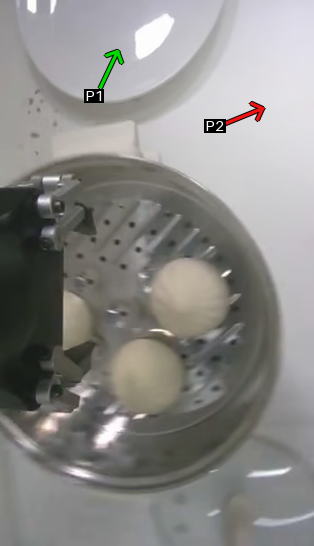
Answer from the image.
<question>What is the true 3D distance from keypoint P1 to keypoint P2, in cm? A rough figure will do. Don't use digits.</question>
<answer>eighteen centimetres</answer>
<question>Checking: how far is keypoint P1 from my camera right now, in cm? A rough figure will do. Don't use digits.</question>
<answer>thirty-two centimetres</answer>
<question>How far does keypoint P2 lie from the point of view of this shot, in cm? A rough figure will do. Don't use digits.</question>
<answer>twenty-nine centimetres</answer>
